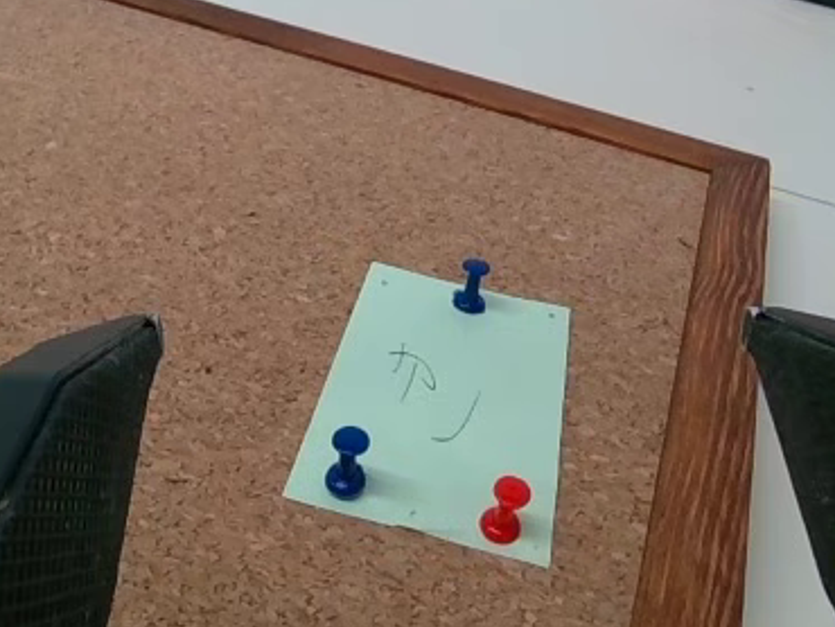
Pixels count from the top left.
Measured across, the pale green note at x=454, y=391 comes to 5.0 cm.
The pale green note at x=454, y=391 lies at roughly 19.5 cm from the camera.
